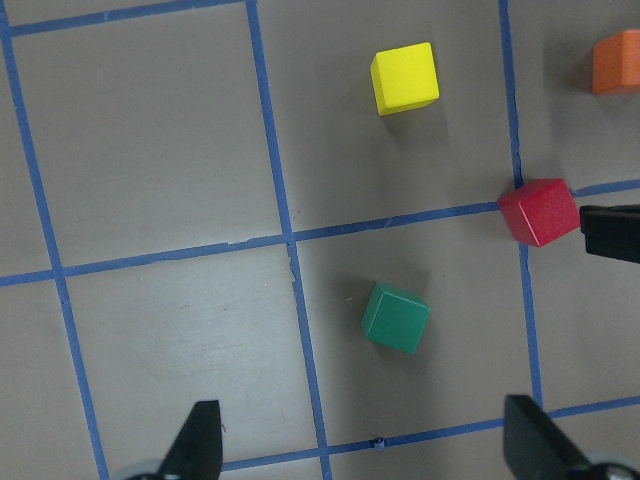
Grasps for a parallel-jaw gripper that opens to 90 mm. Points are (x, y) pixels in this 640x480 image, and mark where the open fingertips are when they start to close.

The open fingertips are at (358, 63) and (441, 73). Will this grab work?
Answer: Yes

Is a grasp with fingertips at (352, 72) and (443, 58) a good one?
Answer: Yes

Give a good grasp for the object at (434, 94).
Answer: [[363, 90], [438, 75]]

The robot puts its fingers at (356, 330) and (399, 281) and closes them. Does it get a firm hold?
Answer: Yes

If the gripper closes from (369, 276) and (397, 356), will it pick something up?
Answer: Yes

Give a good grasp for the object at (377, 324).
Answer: [[352, 310], [433, 317]]

